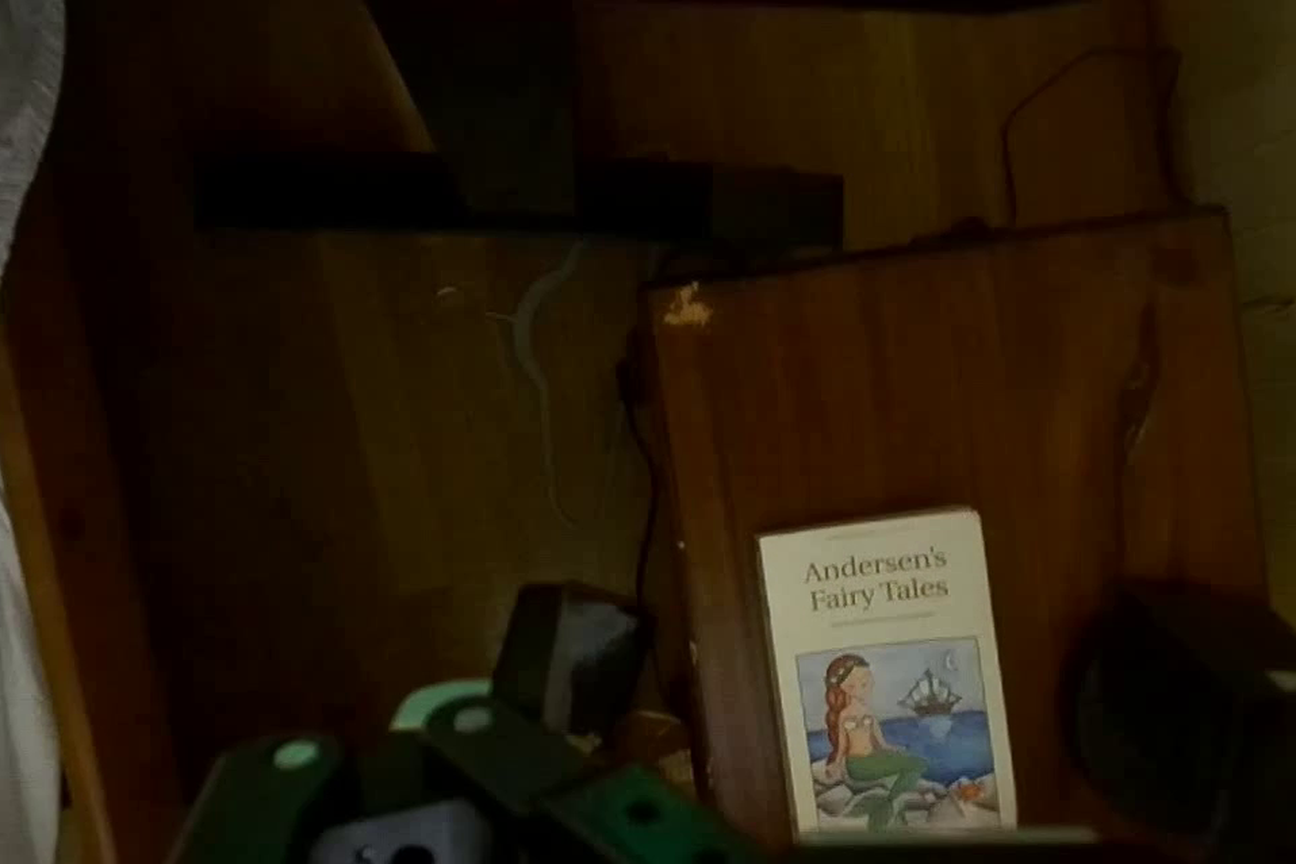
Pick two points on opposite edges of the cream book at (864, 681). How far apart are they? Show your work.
True size ≈ 12.8 cm
Endpoints: (776, 693), (997, 665)
Apparent size = sqrt((997 - 776)^2 + (693 - 665)^2) = 223 px
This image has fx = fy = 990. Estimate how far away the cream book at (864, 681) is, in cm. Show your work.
Depth = focal length * true size / apparent size = 990 * 12.8 / 223 = 56.8 cm
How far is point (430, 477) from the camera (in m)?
1.098
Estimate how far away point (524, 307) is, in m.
1.093
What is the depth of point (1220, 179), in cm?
106.1
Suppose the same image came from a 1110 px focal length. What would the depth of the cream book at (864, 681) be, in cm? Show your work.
Depth = focal length * true size / apparent size = 1110 * 12.8 / 223 = 63.7 cm
